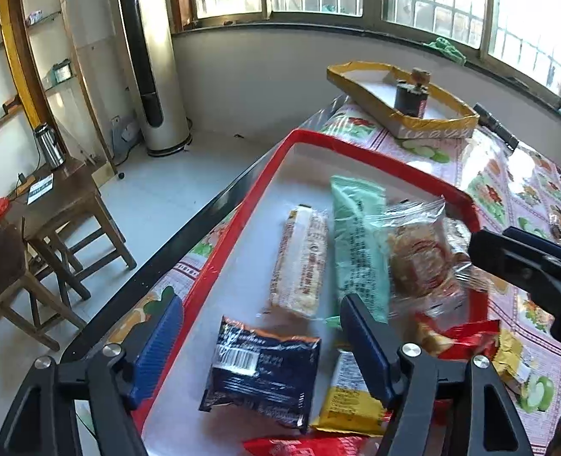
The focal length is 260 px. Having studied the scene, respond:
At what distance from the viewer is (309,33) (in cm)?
105.7

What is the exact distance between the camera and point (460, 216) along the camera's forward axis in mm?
210

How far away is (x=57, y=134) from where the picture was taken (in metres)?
0.984

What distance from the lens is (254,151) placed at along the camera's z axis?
163.9 centimetres

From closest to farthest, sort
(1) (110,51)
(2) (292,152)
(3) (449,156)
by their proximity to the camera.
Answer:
(2) (292,152) → (3) (449,156) → (1) (110,51)

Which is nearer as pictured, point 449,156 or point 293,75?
point 449,156

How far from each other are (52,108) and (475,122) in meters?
1.867

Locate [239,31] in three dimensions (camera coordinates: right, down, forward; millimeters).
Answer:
(-211, -1110, 1184)

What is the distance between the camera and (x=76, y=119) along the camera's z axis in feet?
3.883

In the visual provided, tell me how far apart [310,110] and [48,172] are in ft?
5.055

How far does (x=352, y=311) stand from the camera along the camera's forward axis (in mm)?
100

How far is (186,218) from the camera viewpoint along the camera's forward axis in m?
1.251

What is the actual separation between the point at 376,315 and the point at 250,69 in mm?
1561

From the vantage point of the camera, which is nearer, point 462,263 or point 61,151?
point 462,263

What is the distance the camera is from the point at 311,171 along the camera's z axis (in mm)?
227

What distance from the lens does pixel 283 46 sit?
116.3 cm

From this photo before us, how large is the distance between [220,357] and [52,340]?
1129 mm

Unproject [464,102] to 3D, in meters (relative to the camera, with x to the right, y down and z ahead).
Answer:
(0.878, -0.580, 0.913)

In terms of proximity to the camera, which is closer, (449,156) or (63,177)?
(449,156)

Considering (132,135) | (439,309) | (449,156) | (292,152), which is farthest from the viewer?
(132,135)

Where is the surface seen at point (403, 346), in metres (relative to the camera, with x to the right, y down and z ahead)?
(0.041, 0.039, 0.074)

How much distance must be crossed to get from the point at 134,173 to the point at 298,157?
1.624 m

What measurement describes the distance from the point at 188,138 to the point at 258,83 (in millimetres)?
651
